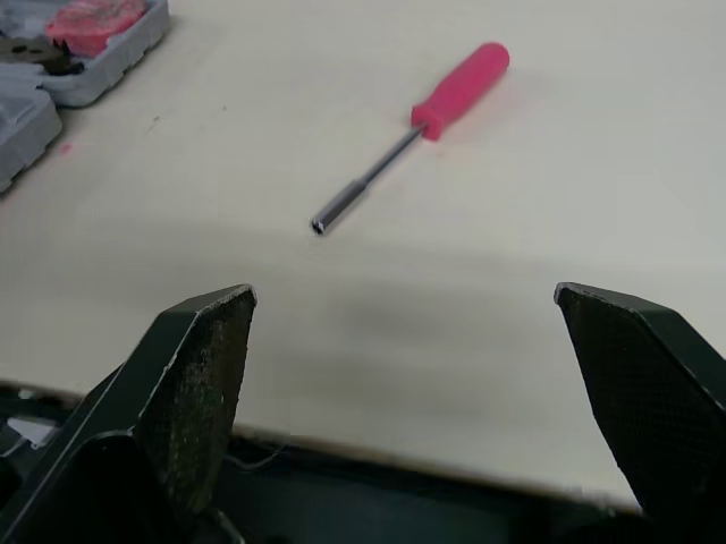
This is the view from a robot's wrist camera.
Of pixel column 213, row 304 and pixel column 388, row 213, the lower depth value goes to pixel column 213, row 304.
In the depth comparison of pixel column 185, row 355 and pixel column 45, row 90, the closer one is pixel column 185, row 355.
The z-distance from the camera to pixel column 241, row 376 is 9.2 cm.
Measured from the camera, pixel column 687, row 396 is 6.1 cm away.
The distance from pixel column 27, row 45 to pixel column 241, row 376 is 30.2 cm.
